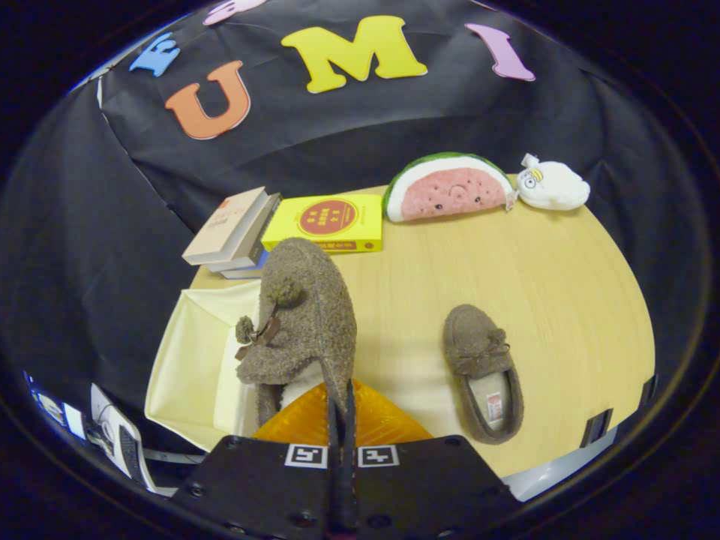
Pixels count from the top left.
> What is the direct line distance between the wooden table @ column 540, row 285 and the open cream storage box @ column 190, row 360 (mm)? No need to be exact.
About 652 mm
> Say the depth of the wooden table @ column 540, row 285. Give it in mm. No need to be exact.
About 360 mm
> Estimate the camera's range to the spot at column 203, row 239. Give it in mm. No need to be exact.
About 524 mm
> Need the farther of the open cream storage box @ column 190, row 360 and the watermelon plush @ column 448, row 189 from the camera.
The watermelon plush
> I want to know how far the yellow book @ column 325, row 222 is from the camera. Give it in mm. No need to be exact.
About 531 mm
